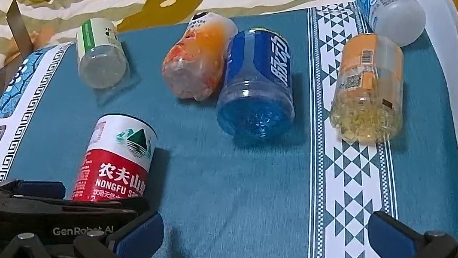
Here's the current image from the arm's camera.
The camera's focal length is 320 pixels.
- How long is the blue bottle? Tell me briefly.
- Looks like 10.1 cm.
- What distance separates the blue cloth at pixel column 271, row 222 from the blue bottle at pixel column 254, row 101? Tell me briefly.
- Approximately 9.6 cm.
- Do you know how wide the blue bottle is? Tell me briefly.
- Approximately 5.5 cm.
